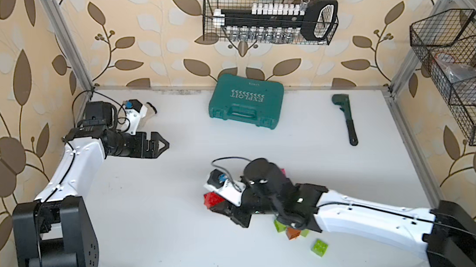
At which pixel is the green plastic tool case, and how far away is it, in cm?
(249, 99), 112.9 cm
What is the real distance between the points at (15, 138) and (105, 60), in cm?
43.4
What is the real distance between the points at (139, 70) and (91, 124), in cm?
53.9
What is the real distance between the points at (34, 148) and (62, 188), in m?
0.538
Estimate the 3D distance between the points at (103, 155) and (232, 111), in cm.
57.6
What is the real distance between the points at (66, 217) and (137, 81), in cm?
85.2
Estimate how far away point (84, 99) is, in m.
1.261
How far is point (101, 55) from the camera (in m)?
1.152
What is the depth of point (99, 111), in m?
0.709
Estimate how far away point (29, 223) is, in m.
0.444
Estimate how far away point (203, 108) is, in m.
1.149
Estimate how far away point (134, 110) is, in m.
0.802
